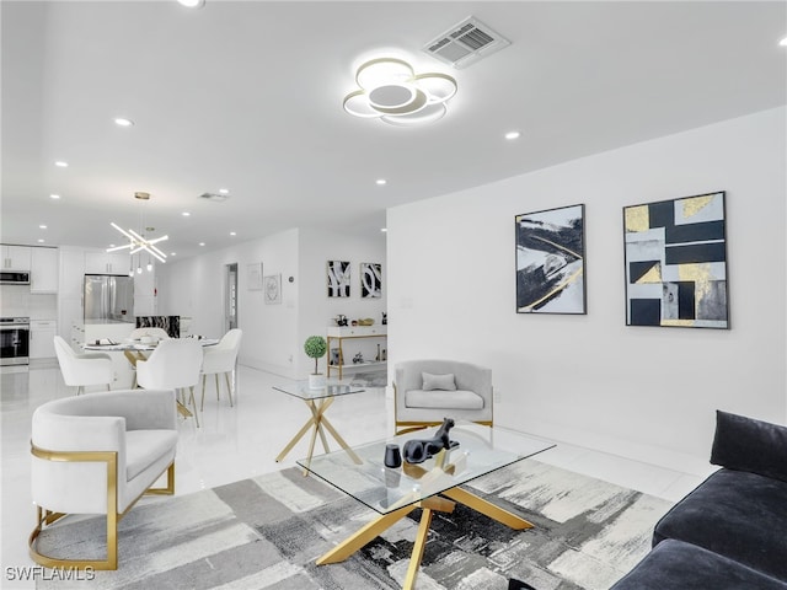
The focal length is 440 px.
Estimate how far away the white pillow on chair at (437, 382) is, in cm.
418.4
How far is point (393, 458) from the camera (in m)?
2.311
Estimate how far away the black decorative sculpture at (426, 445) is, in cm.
233.8
